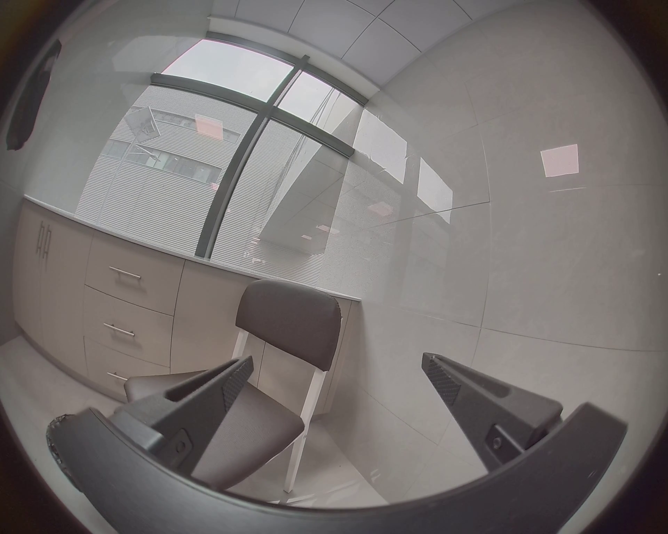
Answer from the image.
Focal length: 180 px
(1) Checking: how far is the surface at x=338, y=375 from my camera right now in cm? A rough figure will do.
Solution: 88
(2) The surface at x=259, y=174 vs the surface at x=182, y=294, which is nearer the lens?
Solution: surface at x=182, y=294
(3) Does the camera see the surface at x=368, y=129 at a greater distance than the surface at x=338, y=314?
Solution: yep
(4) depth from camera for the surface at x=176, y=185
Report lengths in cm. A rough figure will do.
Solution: 81
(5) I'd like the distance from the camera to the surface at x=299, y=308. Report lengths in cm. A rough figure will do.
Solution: 51
